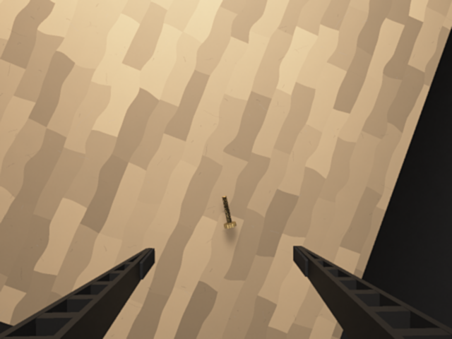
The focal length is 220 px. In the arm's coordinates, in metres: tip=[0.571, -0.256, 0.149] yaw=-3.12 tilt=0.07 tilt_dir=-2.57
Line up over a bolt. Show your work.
Bolt: at (227, 215)
Where the gripper would land: (218, 222)
Gap right in the image ≈ 0.011 m
Gap up in the image ≈ 0.010 m
Image right, in the arm's axes = (cos(yaw), sin(yaw)) = (cos(-3.12), sin(-3.12)) = (-1.000, -0.022)
Image up, in the arm's axes = (-sin(yaw), cos(yaw)) = (0.022, -1.000)
Move = gap right · image right + gap up · image up = 0.011 · (-1.000, -0.022) + 0.010 · (0.022, -1.000) = (-0.011, -0.010) m
Goal = tip + move = (0.571, -0.256) + (-0.011, -0.010) = (0.560, -0.266) m
Length of the move = √((-0.011)² + (-0.010)²) = 0.015 m
Lined up before moving (within 0.02 m)? 0.015 < 0.02, so yes
